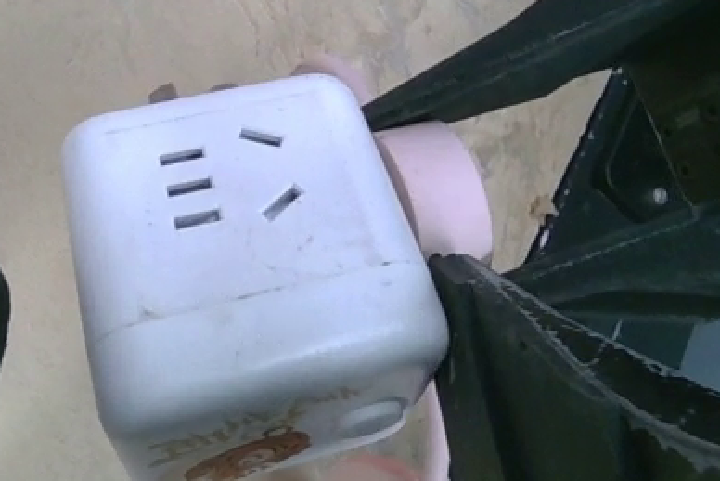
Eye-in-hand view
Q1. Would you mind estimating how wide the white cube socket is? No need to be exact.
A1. 2 inches wide.

